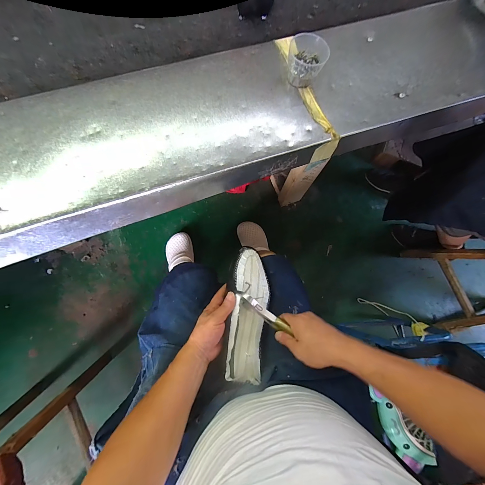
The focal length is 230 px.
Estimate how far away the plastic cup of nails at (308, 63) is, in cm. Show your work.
Opposite edges: (305, 32), (305, 87)
Actual size parallel to the image plane ≈ 9.2 cm
Size in pixels = 87 - 32 = 55 px
Depth = focal length · actual size / size in pixels = 230 · 9.2 / 55 = 38.5 cm
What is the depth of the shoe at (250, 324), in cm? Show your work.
Opposite edges: (253, 248), (241, 382)
Actual size parallel to the image plane ≈ 26.2 cm
Size in pixels = √((253 - 241)² + (382 - 248)²) = 135 px
Depth = focal length · actual size / size in pixels = 230 · 26.2 / 135 = 44.6 cm
